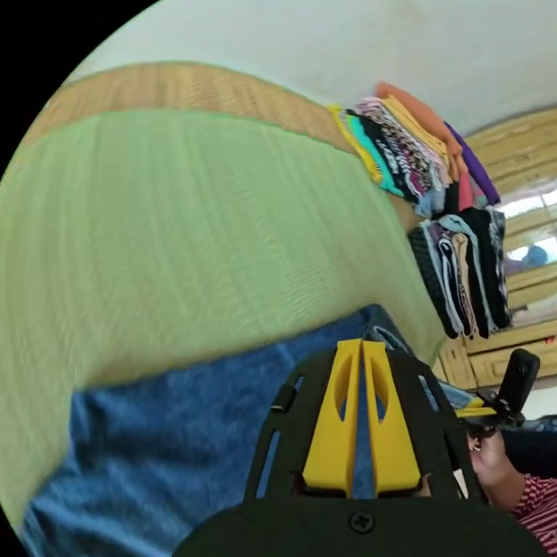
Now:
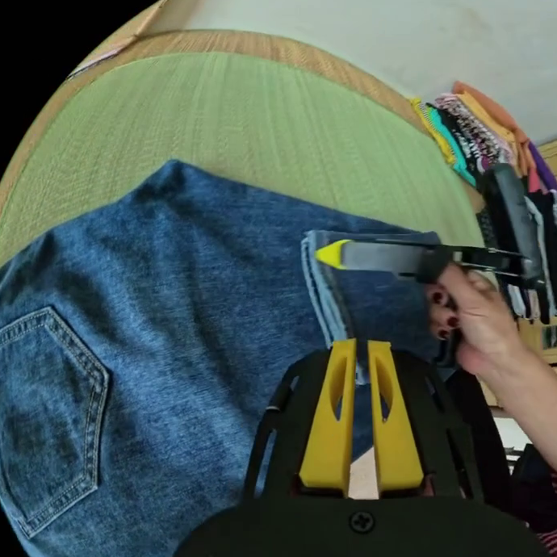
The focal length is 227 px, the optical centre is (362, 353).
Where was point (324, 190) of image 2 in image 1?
[239, 328]
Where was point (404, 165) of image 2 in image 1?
[324, 215]
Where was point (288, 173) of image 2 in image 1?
[191, 330]
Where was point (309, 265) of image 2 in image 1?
hidden
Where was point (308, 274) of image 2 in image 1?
hidden
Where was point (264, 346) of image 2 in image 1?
hidden
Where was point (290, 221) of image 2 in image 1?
[220, 415]
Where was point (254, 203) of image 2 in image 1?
[176, 418]
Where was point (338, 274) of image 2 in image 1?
hidden
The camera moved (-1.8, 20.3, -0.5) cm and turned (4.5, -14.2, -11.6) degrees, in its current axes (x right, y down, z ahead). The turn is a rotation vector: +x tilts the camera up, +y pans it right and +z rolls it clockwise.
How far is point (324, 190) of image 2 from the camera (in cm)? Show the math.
In image 1: (239, 328)
Lens distortion: too large to triangulate
Depth by eye ≈ 27.4 cm
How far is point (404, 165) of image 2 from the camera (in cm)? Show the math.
In image 1: (324, 215)
Lens distortion: too large to triangulate
Depth by eye ≈ 42.0 cm
